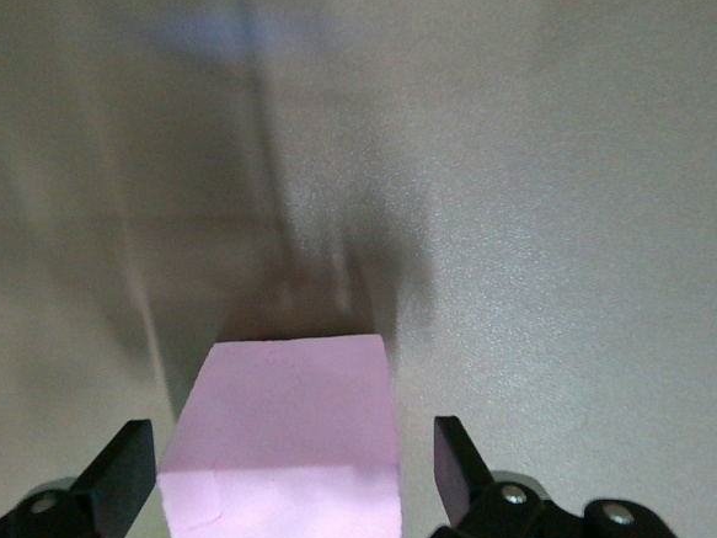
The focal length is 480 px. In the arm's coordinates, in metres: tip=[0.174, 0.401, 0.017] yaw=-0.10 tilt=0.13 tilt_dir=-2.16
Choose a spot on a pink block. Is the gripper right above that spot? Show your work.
Pink block: at (287, 446)
Where the gripper would land: (294, 423)
Error right in the picture ≈ 0.002 m
Error up in the picture ≈ 0.015 m (as if seen from straight overhead; perspective puts the point's pixel below the landing spot)
Picture right, in the arm's axes = (cos(yaw), sin(yaw)) = (cos(-0.10), sin(-0.10)) = (0.995, -0.100)
Picture up, in the arm's axes = (-sin(yaw), cos(yaw)) = (0.100, 0.995)
Move = error right · picture right + error up · picture up = 0.002 · (0.995, -0.100) + 0.015 · (0.100, 0.995) = (0.003, 0.015) m
New position = tip + move = (0.174, 0.401) + (0.003, 0.015) = (0.177, 0.416) m
Distance to move = √(0.003² + 0.015²) = 0.015 m
Lined up (within 0.02 m)? 0.015 < 0.02, so yes
